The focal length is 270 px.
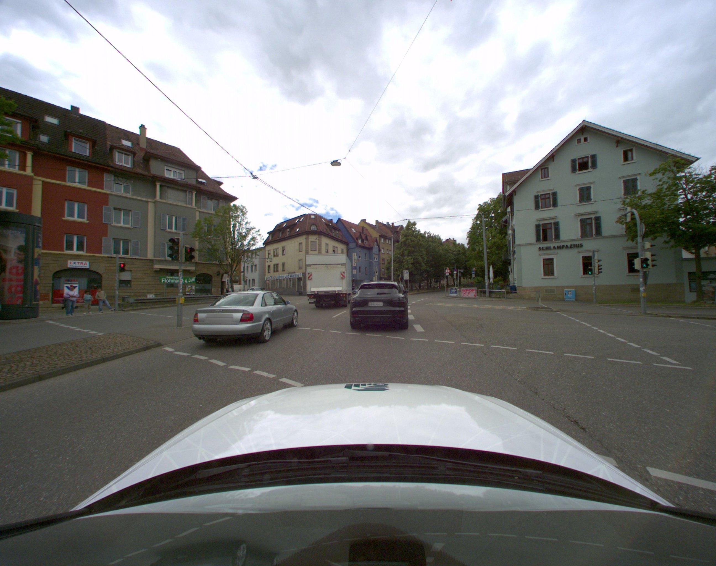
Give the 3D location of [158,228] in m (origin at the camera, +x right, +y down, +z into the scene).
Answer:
(-23.04, -5.92, 30.22)

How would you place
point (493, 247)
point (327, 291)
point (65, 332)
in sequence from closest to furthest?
point (65, 332) < point (327, 291) < point (493, 247)

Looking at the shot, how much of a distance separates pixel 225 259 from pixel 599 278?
41.9 metres

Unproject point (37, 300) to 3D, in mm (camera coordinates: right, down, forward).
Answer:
(-15510, 917, 12772)

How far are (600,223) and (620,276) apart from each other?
4.96 m

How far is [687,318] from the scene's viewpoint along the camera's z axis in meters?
11.9

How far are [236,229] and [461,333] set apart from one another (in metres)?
28.7

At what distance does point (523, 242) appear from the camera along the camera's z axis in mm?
27841

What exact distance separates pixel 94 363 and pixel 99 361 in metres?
0.11

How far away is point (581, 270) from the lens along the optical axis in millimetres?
25239

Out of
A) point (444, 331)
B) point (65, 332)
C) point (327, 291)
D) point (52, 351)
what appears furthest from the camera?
point (327, 291)

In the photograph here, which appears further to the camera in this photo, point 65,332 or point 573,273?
point 573,273

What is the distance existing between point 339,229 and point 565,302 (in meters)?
41.7

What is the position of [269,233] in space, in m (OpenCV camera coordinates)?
(-20.18, -10.25, 57.58)

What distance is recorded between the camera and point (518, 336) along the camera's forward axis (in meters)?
7.60

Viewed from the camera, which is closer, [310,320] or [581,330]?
[581,330]

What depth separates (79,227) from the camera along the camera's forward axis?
85.9 ft

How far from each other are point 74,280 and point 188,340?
29.7 metres

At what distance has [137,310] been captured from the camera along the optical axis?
1706 centimetres

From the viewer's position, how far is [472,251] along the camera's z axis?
2032 inches

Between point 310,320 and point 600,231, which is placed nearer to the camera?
point 310,320

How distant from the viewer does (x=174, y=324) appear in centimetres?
1084

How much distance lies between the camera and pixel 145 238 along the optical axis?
2995 centimetres
